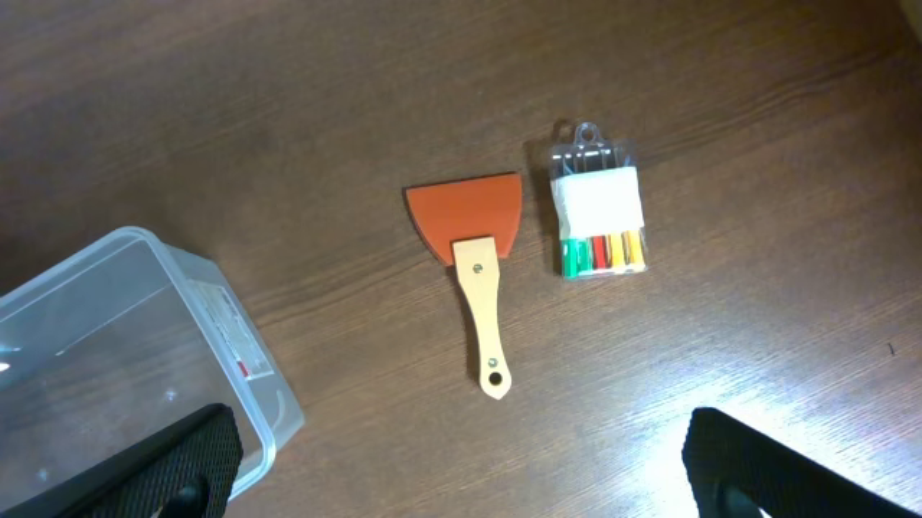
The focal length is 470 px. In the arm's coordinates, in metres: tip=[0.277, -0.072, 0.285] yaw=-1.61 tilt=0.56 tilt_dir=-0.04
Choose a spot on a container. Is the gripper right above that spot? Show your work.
Container: pixel (133, 346)
Going straight down, the gripper lands at: (456, 347)
Error right in the picture ≈ -0.272 m
Error up in the picture ≈ -0.002 m
Picture right, in the arm's axes = (cos(yaw), sin(yaw)) = (cos(-1.61), sin(-1.61)) = (-0.039, -0.999)
Picture up, in the arm's axes = (-sin(yaw), cos(yaw)) = (0.999, -0.039)
Move = error right · picture right + error up · picture up = -0.272 · (-0.039, -0.999) + (-0.002) · (0.999, -0.039) = (0.009, 0.272) m
Goal = tip + move = (0.277, -0.072) + (0.009, 0.272) = (0.286, 0.200) m
Length of the move = √(0.009² + 0.272²) = 0.272 m
Lined up (within 0.02 m)? 0.272 ≥ 0.02, so no
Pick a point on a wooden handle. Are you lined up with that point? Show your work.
Wooden handle: pixel (476, 251)
Going straight down, the gripper lands at: (456, 347)
Error right in the picture ≈ 0.015 m
Error up in the picture ≈ 0.079 m
Picture right, in the arm's axes = (cos(yaw), sin(yaw)) = (cos(-1.61), sin(-1.61)) = (-0.039, -0.999)
Picture up, in the arm's axes = (-sin(yaw), cos(yaw)) = (0.999, -0.039)
Move = error right · picture right + error up · picture up = 0.015 · (-0.039, -0.999) + 0.079 · (0.999, -0.039) = (0.078, -0.018) m
Goal = tip + move = (0.277, -0.072) + (0.078, -0.018) = (0.355, -0.090) m
Length of the move = √(0.078² + (-0.018)²) = 0.080 m
Lined up (within 0.02 m)? 0.080 ≥ 0.02, so no
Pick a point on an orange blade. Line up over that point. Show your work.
Orange blade: pixel (466, 209)
Going straight down, the gripper lands at: (456, 347)
Error right in the picture ≈ 0.007 m
Error up in the picture ≈ 0.115 m
Picture right, in the arm's axes = (cos(yaw), sin(yaw)) = (cos(-1.61), sin(-1.61)) = (-0.039, -0.999)
Picture up, in the arm's axes = (-sin(yaw), cos(yaw)) = (0.999, -0.039)
Move = error right · picture right + error up · picture up = 0.007 · (-0.039, -0.999) + 0.115 · (0.999, -0.039) = (0.115, -0.011) m
Goal = tip + move = (0.277, -0.072) + (0.115, -0.011) = (0.392, -0.083) m
Length of the move = √(0.115² + (-0.011)²) = 0.116 m
Lined up to begin with (within 0.02 m)? 0.116 ≥ 0.02, so no
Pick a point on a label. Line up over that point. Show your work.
Label: pixel (245, 347)
Going straight down, the gripper lands at: (456, 347)
Error right in the picture ≈ -0.163 m
Error up in the picture ≈ 0.001 m
Picture right, in the arm's axes = (cos(yaw), sin(yaw)) = (cos(-1.61), sin(-1.61)) = (-0.039, -0.999)
Picture up, in the arm's axes = (-sin(yaw), cos(yaw)) = (0.999, -0.039)
Move = error right · picture right + error up · picture up = -0.163 · (-0.039, -0.999) + 0.001 · (0.999, -0.039) = (0.007, 0.163) m
Goal = tip + move = (0.277, -0.072) + (0.007, 0.163) = (0.284, 0.091) m
Length of the move = √(0.007² + 0.163²) = 0.163 m
Lined up to begin with (within 0.02 m)? 0.163 ≥ 0.02, so no
